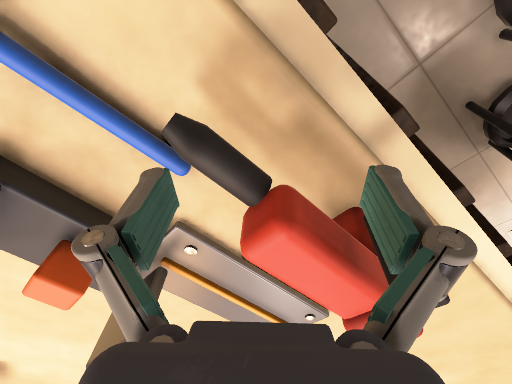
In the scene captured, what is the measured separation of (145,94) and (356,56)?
43.76 inches

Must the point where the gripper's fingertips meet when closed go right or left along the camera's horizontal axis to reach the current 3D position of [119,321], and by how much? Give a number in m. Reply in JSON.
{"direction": "left", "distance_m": 0.047}

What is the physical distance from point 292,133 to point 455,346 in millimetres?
518

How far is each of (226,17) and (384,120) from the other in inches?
6.08

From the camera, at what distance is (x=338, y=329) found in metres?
0.454

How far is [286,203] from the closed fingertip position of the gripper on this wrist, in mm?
38

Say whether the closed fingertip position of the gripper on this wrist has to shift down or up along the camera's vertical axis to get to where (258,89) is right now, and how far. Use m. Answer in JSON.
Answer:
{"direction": "up", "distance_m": 0.079}

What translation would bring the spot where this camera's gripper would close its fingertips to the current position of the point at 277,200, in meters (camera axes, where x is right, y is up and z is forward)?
(0.008, -0.009, 0.037)

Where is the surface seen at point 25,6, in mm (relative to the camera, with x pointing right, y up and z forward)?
(-162, 130, 186)

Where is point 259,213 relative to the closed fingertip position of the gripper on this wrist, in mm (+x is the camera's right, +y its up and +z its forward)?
(-3, -18, 44)

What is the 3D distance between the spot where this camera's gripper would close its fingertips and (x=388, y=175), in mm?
56

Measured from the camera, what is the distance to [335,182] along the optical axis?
0.265 metres

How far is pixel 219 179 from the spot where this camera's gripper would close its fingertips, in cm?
5.3

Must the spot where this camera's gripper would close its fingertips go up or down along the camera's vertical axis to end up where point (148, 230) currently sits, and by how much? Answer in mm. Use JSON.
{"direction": "down", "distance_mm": 19}

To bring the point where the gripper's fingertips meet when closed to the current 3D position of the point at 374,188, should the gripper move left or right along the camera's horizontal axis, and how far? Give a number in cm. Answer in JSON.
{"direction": "right", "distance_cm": 4.7}

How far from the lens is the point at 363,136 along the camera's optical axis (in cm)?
24.4

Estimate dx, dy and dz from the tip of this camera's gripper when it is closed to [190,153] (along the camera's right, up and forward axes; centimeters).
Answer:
(-4.7, 2.1, 3.1)

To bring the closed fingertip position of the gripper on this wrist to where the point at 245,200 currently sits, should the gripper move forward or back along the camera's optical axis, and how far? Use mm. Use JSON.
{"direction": "forward", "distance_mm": 54}

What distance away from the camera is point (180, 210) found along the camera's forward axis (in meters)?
0.299

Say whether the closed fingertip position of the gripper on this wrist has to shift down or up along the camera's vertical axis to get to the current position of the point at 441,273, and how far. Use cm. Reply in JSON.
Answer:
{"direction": "down", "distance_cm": 3.0}
